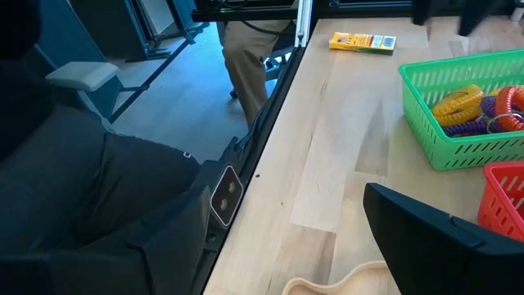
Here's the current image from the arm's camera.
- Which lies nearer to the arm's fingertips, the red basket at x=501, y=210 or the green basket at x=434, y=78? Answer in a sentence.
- From the fingertips, the nearer of the red basket at x=501, y=210 and the green basket at x=434, y=78 is the red basket.
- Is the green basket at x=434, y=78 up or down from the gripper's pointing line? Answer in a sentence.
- For pointing at the green basket at x=434, y=78, the required vertical shift in the gripper frame is up.
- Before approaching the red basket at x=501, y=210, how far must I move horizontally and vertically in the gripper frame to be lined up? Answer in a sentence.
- The in-plane displacement from the gripper axis to the red basket at x=501, y=210 amounts to 0.146 m to the right and 0.045 m down.
